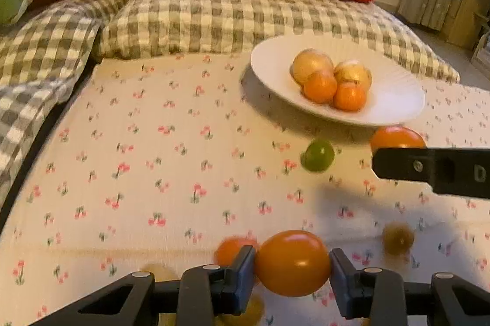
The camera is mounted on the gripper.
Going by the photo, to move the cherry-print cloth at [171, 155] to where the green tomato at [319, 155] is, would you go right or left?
right

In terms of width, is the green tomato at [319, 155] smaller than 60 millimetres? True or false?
true

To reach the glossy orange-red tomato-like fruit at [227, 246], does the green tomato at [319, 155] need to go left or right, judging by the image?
left

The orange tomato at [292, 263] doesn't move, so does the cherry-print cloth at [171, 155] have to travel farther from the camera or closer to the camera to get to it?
closer

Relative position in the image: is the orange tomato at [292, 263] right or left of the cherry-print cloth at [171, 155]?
right

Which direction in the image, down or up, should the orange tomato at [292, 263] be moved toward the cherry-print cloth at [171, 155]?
up

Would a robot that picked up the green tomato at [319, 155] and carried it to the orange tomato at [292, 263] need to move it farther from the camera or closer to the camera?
closer

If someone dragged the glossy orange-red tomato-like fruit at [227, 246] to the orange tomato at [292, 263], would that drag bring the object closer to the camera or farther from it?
closer

